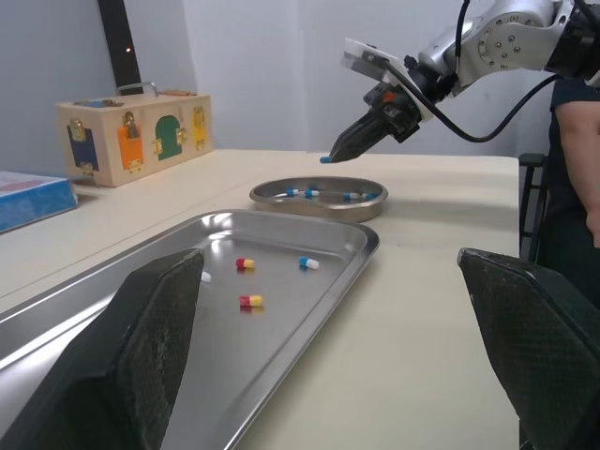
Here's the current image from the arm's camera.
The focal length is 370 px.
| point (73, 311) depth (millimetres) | 280 |
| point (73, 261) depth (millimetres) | 373 |
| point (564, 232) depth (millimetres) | 871 |
